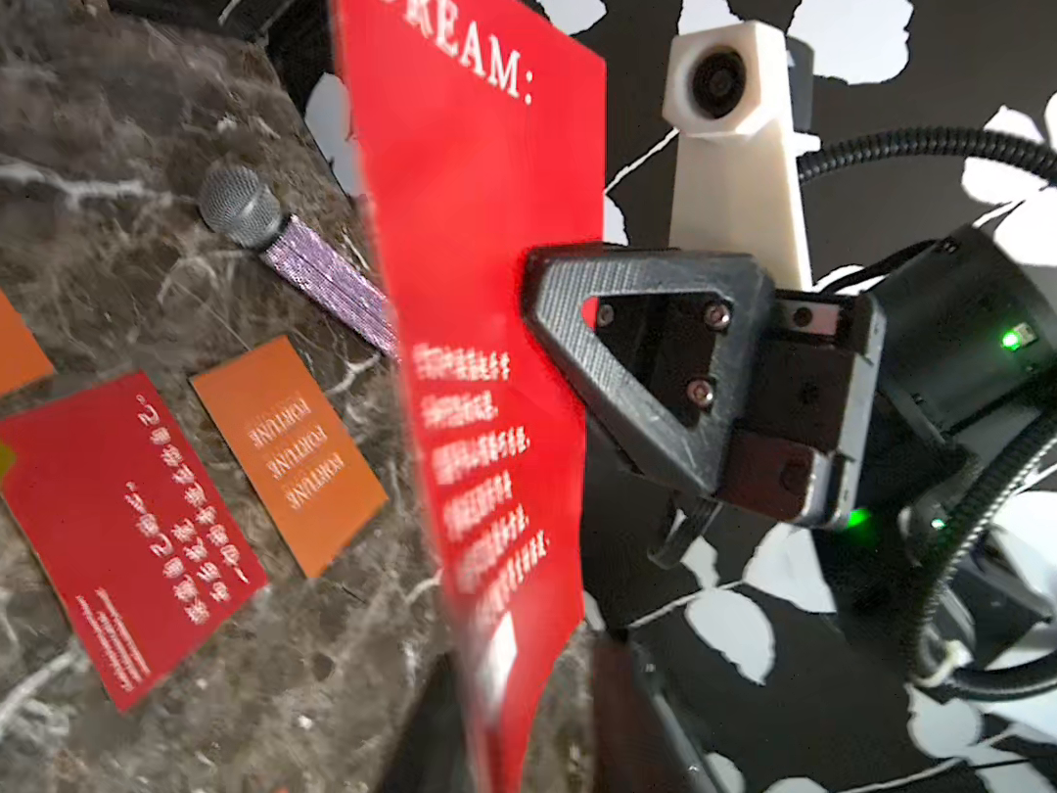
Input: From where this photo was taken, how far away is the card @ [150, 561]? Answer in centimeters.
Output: roughly 34.5 cm
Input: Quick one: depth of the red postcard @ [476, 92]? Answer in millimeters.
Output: roughly 126 mm
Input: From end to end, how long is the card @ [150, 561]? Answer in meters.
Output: roughly 0.139 m
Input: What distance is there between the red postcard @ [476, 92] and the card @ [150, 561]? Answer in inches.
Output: roughly 13.0 in
